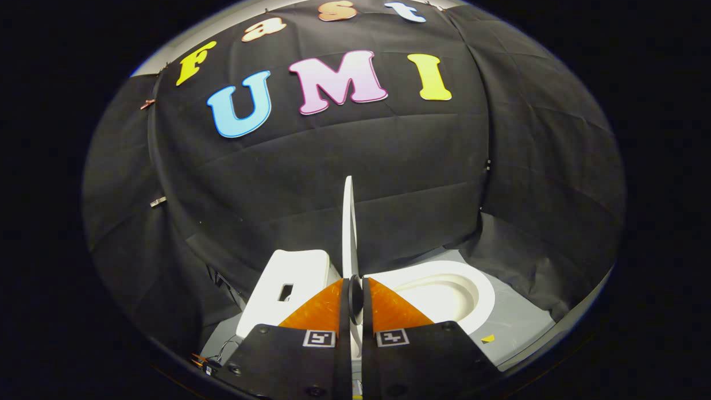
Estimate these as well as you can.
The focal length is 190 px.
### how far is it pixel (312, 187) to the point near (292, 279)
A rough figure will do.
49 cm

### Distance of the bowl near (443, 293) from the lens? A rough figure will do.
55 cm

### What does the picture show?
A fisheye view of a gripper with orange fingers at a thin upright white piece, with white plastic objects nearby and colourful letters on a black cloth behind.

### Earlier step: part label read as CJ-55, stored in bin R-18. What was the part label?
CJ-55

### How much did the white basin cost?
Can't tell from the photo.

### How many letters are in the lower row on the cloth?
Three.

